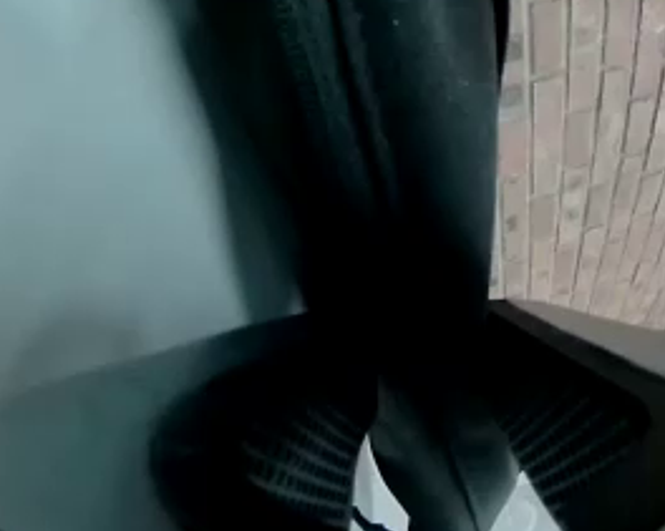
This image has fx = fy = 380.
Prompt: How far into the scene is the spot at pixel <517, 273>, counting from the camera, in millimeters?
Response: Estimated at 785 mm.

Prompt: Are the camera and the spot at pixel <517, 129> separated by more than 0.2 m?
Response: yes

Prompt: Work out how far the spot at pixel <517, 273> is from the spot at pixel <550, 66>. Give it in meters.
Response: About 0.483 m, straight-line.

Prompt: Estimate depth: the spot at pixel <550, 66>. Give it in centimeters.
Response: It's roughly 41.7 cm from the lens.

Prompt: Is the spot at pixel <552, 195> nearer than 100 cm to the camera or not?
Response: yes

